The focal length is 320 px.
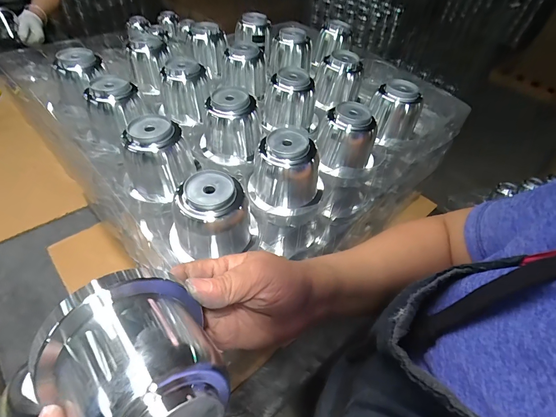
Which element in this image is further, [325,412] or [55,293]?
[55,293]

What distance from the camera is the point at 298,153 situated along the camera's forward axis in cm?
33.0

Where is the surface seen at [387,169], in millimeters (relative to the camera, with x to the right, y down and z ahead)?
(172, -61, 502)

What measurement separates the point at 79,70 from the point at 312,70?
1.333 feet

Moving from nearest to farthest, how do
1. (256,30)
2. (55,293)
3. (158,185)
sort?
(158,185) → (55,293) → (256,30)

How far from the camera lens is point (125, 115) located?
1.335ft

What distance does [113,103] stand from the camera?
0.395m

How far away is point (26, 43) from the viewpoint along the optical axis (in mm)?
1059

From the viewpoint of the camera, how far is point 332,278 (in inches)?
10.22

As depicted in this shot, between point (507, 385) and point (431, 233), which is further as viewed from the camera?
point (431, 233)

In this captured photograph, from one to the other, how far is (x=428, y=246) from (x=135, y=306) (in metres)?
0.270

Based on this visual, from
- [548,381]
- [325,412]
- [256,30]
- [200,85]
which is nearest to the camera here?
[548,381]

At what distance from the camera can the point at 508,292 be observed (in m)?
0.183

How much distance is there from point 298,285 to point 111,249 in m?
0.453

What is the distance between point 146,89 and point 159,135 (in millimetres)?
243

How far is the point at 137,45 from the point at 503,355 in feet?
1.886

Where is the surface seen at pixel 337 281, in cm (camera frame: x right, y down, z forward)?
(4.9, 6.0, 26.3)

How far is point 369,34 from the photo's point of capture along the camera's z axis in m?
2.495

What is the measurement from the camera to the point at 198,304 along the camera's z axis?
203mm

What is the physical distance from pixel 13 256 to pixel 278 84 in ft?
1.795

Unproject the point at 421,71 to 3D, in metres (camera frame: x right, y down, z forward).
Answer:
(0.940, -0.895, 2.081)

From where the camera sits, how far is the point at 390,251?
11.92 inches

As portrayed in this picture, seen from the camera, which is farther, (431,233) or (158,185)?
(158,185)
